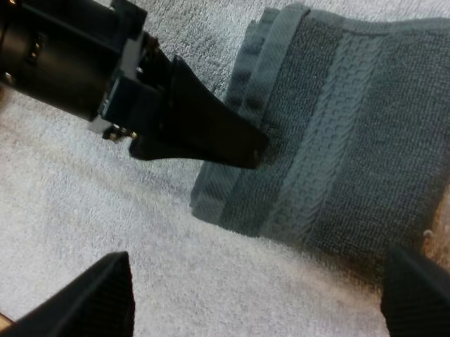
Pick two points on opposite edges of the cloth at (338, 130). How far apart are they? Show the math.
Physical size ~ 15.1 cm
Endpoints: (300, 246), (374, 23)
Size in pixels = sqrt((374 - 300)**2 + (246 - 23)**2) = 235 px
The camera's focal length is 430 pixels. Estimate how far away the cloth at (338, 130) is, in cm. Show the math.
Depth = focal length * physical size / size in pixels = 430 * 15.1 / 235 = 27.6 cm
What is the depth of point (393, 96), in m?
0.267
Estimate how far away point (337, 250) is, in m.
0.268
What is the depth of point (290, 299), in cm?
28.1
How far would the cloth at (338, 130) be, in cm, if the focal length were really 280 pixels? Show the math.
Depth = focal length * physical size / size in pixels = 280 * 15.1 / 235 = 18.0 cm
